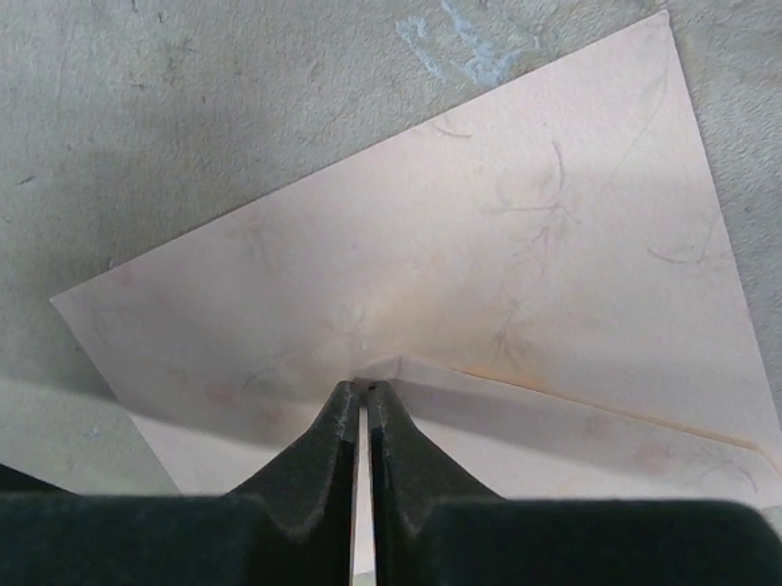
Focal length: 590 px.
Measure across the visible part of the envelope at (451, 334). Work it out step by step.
True span ≈ 16.0 cm
Endpoints: (135, 422), (732, 256)
Span in the image = √((732 - 135)² + (422 - 256)²) = 620 px
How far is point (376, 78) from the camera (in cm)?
12.2
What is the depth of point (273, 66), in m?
0.12
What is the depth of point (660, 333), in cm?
12.8
